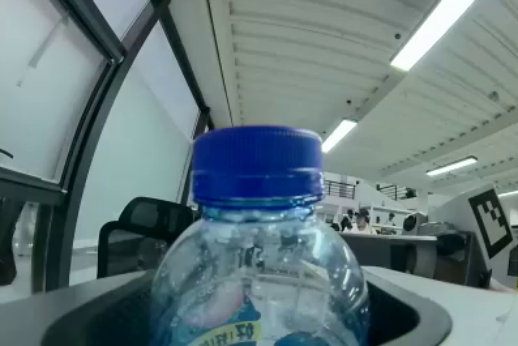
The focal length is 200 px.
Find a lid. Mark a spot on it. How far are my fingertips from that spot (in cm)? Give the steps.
Where the fingertips would meet: pixel (267, 268), depth: about 11.0 cm
Lid: pixel (236, 162), depth: about 7.7 cm
Ahead = object depth - fingertip depth = 7.7 - 11.0 = -3.3 cm
Right of the fingertips: about -1.5 cm
Down from the fingertips: about -6.0 cm
Straight-line distance = sqrt(ahead^2 + right^2 + down^2) = sqrt((-3.3)^2 + (-1.5)^2 + (-6.0)^2) = 7.0 cm
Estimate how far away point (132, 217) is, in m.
0.778
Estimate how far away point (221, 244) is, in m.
0.079
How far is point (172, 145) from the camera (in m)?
2.043
